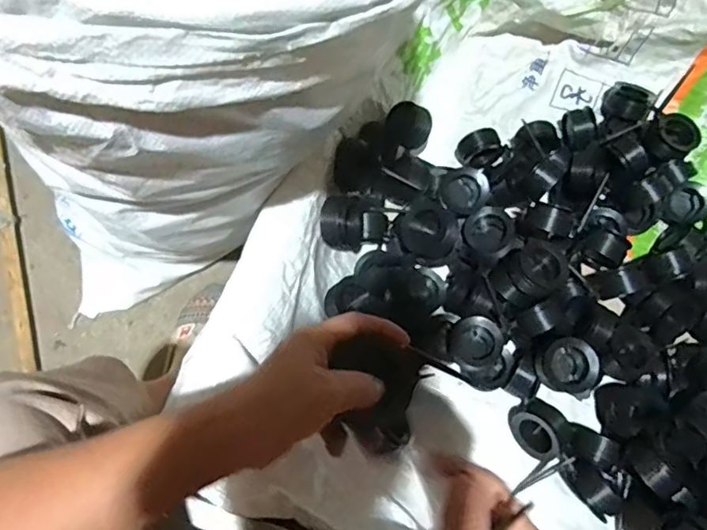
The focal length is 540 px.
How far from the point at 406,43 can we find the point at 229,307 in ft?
1.463

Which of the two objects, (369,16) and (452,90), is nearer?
(369,16)

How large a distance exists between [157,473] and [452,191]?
0.502 metres

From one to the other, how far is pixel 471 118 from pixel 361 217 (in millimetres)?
263

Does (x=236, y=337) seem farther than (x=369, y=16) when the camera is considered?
Yes

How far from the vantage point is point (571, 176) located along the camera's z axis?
2.286 feet

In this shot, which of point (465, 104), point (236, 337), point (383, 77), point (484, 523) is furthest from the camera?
point (465, 104)

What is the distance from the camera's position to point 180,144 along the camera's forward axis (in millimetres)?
331

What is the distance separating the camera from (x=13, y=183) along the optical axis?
0.831 meters

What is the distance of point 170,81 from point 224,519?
1.190 feet

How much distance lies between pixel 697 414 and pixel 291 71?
1.810 feet

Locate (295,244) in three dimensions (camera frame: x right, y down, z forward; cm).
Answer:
(-6.0, -2.1, 55.3)

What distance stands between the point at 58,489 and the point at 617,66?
0.837 metres

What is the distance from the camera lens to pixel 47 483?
0.278 m

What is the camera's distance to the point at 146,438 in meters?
0.296

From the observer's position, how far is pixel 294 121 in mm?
357

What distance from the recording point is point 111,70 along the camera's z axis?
0.841 ft

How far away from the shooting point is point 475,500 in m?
0.316

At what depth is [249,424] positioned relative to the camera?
30.5cm

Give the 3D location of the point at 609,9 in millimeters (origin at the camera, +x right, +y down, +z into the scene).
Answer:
(343, -342, 725)

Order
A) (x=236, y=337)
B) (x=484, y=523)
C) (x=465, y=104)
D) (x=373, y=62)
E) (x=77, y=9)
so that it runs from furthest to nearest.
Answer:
1. (x=465, y=104)
2. (x=236, y=337)
3. (x=373, y=62)
4. (x=484, y=523)
5. (x=77, y=9)

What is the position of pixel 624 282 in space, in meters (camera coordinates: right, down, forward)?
(0.316, 0.021, 0.630)
